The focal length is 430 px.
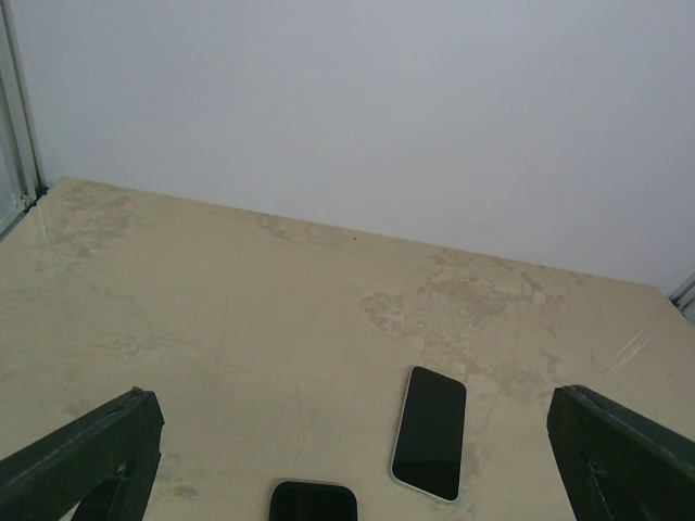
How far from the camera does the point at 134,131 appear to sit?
58.8 centimetres

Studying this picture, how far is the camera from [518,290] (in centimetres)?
71.5

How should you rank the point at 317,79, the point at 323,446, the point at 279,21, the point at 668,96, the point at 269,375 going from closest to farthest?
1. the point at 323,446
2. the point at 269,375
3. the point at 279,21
4. the point at 317,79
5. the point at 668,96

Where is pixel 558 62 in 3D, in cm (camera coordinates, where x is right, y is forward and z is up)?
(28.0, 56.0, 26.6)

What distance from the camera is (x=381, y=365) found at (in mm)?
514

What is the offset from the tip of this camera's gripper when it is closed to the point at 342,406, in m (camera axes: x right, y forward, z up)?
(-0.008, 0.361, -0.122)

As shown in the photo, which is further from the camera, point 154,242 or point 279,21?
point 154,242

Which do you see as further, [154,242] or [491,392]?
[154,242]

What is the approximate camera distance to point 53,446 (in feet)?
0.22

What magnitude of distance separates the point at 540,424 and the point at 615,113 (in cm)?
45.4

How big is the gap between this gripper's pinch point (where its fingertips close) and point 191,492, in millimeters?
333

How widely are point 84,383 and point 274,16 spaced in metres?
0.46

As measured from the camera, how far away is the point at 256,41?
0.52 metres

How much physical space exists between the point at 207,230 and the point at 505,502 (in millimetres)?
501

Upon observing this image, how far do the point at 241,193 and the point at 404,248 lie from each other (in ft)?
0.92

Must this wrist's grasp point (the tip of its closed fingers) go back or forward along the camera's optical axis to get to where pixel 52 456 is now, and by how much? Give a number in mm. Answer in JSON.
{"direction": "back", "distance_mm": 32}

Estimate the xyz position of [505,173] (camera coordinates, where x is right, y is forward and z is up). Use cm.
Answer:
(24.7, 66.7, 14.0)

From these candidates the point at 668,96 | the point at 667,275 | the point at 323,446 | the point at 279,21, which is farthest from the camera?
the point at 667,275

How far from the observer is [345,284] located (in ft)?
1.99

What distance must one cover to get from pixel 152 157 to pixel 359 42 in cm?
33.6

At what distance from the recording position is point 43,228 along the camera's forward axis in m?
0.53

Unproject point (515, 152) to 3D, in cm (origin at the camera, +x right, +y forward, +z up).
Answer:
(25.3, 64.3, 16.7)

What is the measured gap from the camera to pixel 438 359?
1.790ft

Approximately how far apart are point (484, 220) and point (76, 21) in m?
0.64

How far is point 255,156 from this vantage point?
2.049 ft

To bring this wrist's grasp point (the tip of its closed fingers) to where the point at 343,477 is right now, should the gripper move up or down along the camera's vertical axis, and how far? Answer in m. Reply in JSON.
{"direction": "down", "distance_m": 0.170}

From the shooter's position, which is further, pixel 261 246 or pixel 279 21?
pixel 261 246
